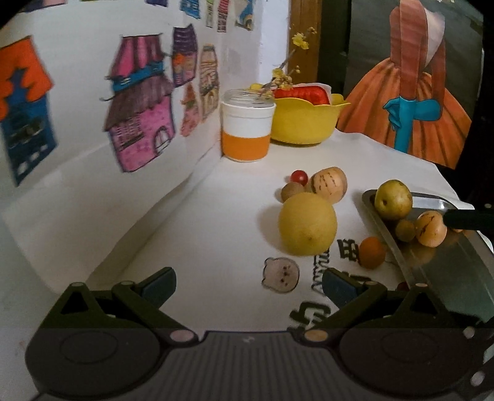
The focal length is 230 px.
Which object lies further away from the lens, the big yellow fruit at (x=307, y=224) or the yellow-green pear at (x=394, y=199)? the yellow-green pear
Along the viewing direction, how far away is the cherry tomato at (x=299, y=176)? roughly 300 mm
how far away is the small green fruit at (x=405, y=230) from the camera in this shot roughly 218 mm
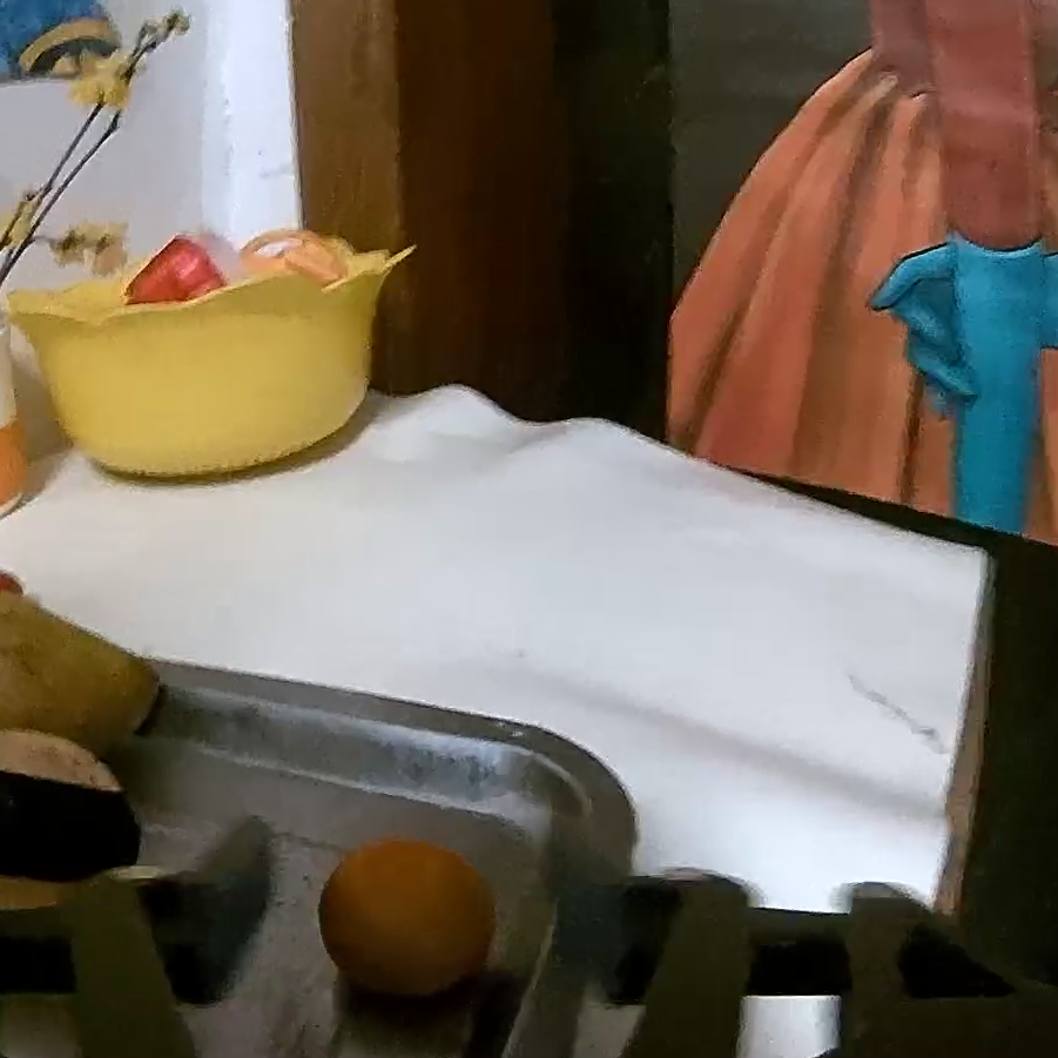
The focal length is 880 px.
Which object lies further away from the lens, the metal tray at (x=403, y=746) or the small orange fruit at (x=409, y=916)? the metal tray
